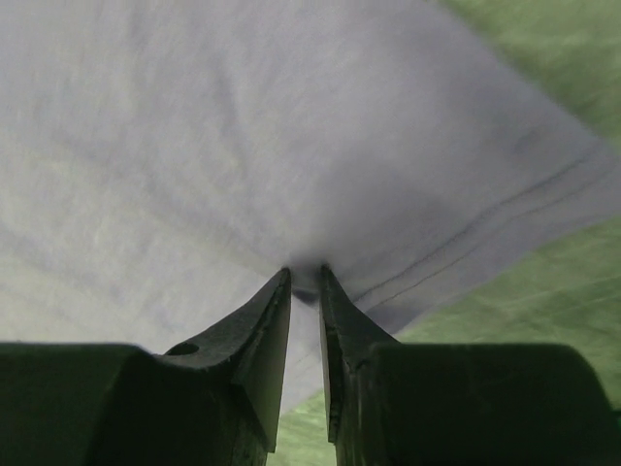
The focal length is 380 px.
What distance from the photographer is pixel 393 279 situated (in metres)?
0.146

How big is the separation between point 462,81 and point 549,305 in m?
0.095

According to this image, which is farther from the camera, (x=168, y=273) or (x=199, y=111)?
(x=168, y=273)

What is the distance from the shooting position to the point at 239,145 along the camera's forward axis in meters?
0.120

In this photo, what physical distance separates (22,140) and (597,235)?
0.196 metres

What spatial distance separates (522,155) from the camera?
0.362ft

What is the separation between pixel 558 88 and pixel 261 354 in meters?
0.099

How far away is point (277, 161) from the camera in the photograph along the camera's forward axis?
122 mm

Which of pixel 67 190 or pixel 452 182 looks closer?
pixel 452 182

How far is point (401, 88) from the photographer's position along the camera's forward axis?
0.103m

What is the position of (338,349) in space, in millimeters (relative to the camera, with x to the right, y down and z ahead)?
(4, 24, 77)

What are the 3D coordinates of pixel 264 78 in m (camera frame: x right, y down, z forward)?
(-0.015, -0.043, 0.106)

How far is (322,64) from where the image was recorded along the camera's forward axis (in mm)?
102

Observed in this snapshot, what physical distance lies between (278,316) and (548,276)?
99 mm

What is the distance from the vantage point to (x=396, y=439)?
1.14 inches

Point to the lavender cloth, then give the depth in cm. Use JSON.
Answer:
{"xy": [194, 126], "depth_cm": 11.8}

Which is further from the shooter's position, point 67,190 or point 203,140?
point 67,190

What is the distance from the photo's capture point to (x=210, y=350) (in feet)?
0.241
